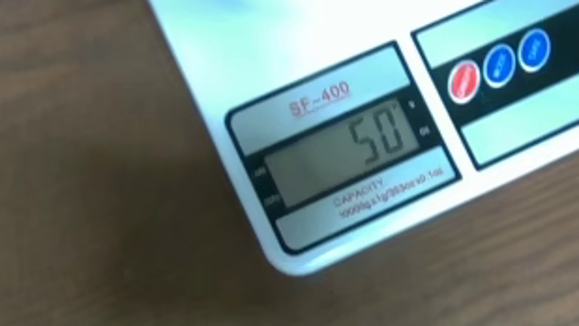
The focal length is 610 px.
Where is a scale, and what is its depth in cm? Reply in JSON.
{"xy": [405, 57], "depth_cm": 21.6}
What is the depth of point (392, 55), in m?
0.22
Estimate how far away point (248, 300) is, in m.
0.22
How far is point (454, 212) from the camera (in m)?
0.23
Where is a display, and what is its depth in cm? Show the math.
Position in the image: (360, 143)
Opposite edges: (276, 182), (407, 122)
Size in pixels = sqrt((407 - 276)**2 + (182 - 122)**2) = 144 px
Physical size ~ 5.1 cm
Distance = focal length * physical size / size in pixels = 610 * 5.1 / 144 = 21.6 cm
